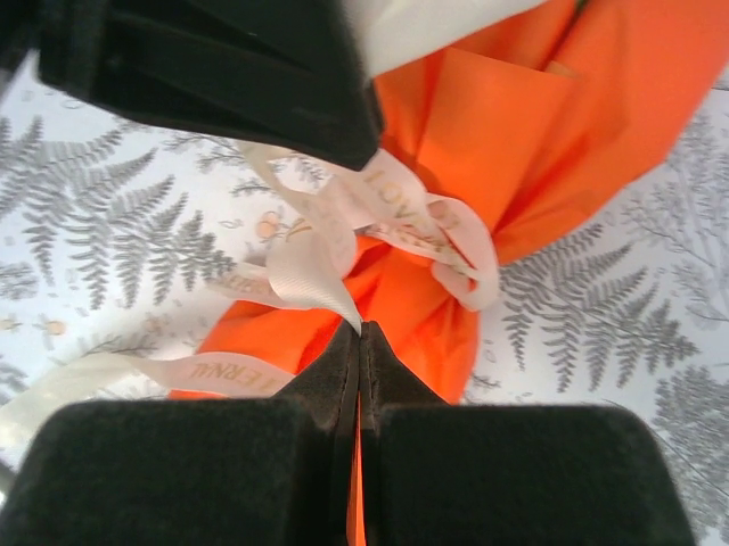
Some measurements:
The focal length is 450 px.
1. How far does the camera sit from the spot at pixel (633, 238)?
10.6in
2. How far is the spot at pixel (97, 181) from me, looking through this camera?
10.2in
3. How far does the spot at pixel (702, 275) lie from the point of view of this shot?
10.7in
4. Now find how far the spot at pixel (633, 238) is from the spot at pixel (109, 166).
12.3in
